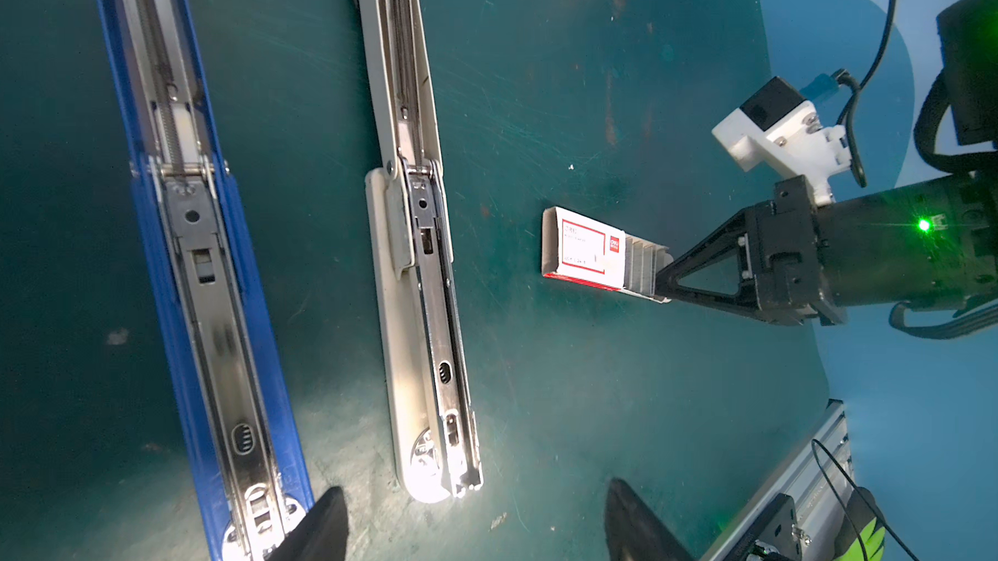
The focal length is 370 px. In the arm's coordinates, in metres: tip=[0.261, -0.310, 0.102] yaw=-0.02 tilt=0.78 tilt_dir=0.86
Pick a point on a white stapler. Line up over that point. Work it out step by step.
White stapler: pixel (421, 276)
Where the gripper would land: (360, 425)
Error right in the image ≈ 0.016 m
Error up in the image ≈ 0.062 m
Image right, in the arm's axes = (cos(yaw), sin(yaw)) = (cos(-0.02), sin(-0.02)) = (1.000, -0.020)
Image up, in the arm's axes = (-sin(yaw), cos(yaw)) = (0.020, 1.000)
Move = error right * image right + error up * image up = 0.016 * (1.000, -0.020) + 0.062 * (0.020, 1.000) = (0.017, 0.062) m
Target = tip + move = (0.261, -0.310) + (0.017, 0.062) = (0.278, -0.248) m
Distance to move = sqrt(0.017^2 + 0.062^2) = 0.064 m
Already lined up (within 0.02 m)? 0.064 >= 0.02, so no
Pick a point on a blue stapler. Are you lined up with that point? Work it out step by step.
Blue stapler: pixel (204, 276)
Where the gripper would land: (360, 425)
Error right in the image ≈ -0.061 m
Error up in the image ≈ 0.058 m
Image right, in the arm's axes = (cos(yaw), sin(yaw)) = (cos(-0.02), sin(-0.02)) = (1.000, -0.020)
Image up, in the arm's axes = (-sin(yaw), cos(yaw)) = (0.020, 1.000)
Move = error right * image right + error up * image up = -0.061 * (1.000, -0.020) + 0.058 * (0.020, 1.000) = (-0.060, 0.059) m
Target = tip + move = (0.261, -0.310) + (-0.060, 0.059) = (0.201, -0.251) m
Distance to move = sqrt((-0.060)^2 + 0.059^2) = 0.084 m
Lined up (within 0.02 m)? 0.084 >= 0.02, so no
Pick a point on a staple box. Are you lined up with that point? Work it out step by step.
Staple box: pixel (582, 248)
Where the gripper would land: (360, 425)
Error right in the image ≈ 0.134 m
Error up in the image ≈ 0.089 m
Image right, in the arm's axes = (cos(yaw), sin(yaw)) = (cos(-0.02), sin(-0.02)) = (1.000, -0.020)
Image up, in the arm's axes = (-sin(yaw), cos(yaw)) = (0.020, 1.000)
Move = error right * image right + error up * image up = 0.134 * (1.000, -0.020) + 0.089 * (0.020, 1.000) = (0.136, 0.086) m
Target = tip + move = (0.261, -0.310) + (0.136, 0.086) = (0.397, -0.224) m
Distance to move = sqrt(0.136^2 + 0.086^2) = 0.161 m
Lined up (within 0.02 m)? 0.161 >= 0.02, so no
